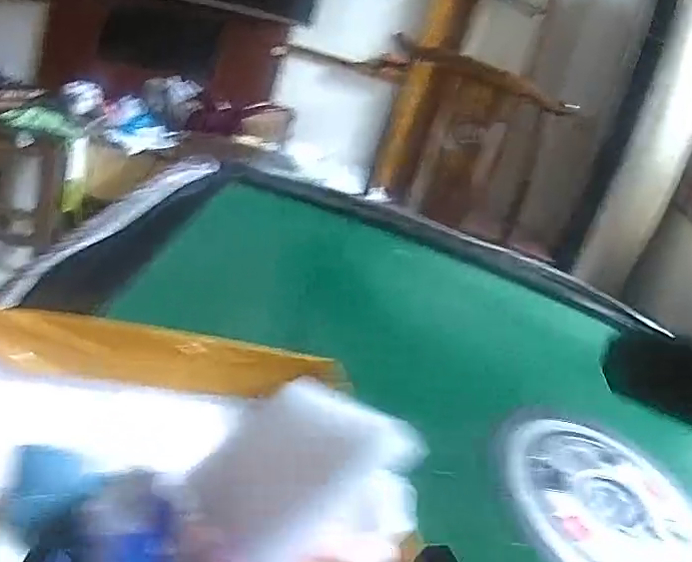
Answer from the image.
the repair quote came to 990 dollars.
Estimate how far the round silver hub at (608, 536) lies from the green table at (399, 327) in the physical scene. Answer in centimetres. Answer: Approx. 24.8 centimetres.
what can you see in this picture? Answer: there's a green-topped table with a dark edge, a round silvery disc, a yellow-rimmed container with a white block-like item, a wooden chair and a pile of mixed stuff in the background.
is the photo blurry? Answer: yes, it's quite blurry.
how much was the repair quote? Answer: the repair quote was 990 dollars.
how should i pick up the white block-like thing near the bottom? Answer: grip it gently by its opposite sides and lift it straight up so it doesn't knock the things around it.
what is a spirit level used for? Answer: it's used to check whether a surface is perfectly horizontal or vertical.
